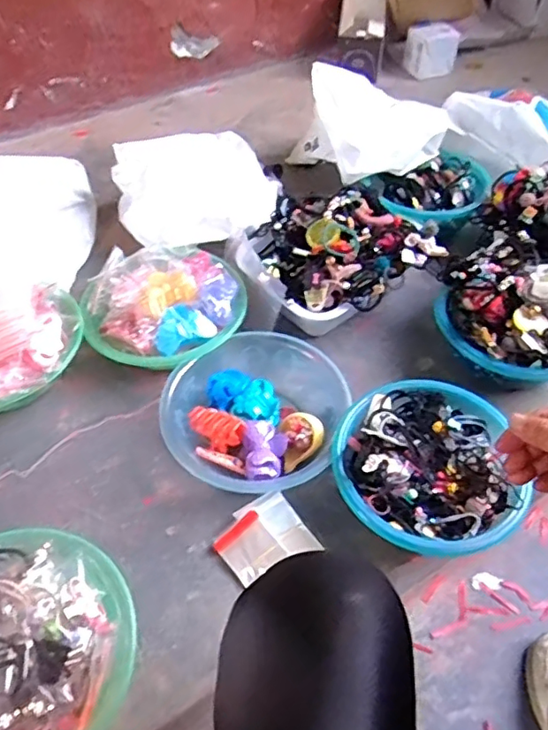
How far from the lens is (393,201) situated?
1.013 meters

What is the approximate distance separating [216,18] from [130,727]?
146.3cm

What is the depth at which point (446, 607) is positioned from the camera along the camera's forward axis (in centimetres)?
81.2

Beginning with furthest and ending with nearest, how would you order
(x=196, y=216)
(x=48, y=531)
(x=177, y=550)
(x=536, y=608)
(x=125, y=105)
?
1. (x=125, y=105)
2. (x=196, y=216)
3. (x=536, y=608)
4. (x=177, y=550)
5. (x=48, y=531)

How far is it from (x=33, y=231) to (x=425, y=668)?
3.014 ft

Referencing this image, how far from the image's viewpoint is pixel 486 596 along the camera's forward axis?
81.8 centimetres

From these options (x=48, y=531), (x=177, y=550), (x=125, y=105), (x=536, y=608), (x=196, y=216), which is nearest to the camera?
(x=48, y=531)

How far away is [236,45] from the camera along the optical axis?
4.790 ft

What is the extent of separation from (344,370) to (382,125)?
0.476 m

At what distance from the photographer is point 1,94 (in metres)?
1.237

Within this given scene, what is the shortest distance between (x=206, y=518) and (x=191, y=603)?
3.93 inches

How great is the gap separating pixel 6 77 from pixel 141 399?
87.3 cm

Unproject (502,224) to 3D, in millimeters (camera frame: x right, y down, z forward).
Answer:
(371, -227, 927)

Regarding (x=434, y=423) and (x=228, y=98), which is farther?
(x=228, y=98)

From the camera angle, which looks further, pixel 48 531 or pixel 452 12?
pixel 452 12

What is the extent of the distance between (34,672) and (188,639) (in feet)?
0.535

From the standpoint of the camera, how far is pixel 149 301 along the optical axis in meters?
0.790

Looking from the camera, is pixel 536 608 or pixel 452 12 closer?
pixel 536 608

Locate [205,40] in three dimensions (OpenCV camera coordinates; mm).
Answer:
(-170, -804, 1414)

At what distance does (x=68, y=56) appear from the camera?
4.109 feet

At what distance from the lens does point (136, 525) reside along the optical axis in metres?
0.710

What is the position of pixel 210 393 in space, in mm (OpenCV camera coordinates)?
(-84, 38, 764)

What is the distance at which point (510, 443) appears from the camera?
1.420 feet
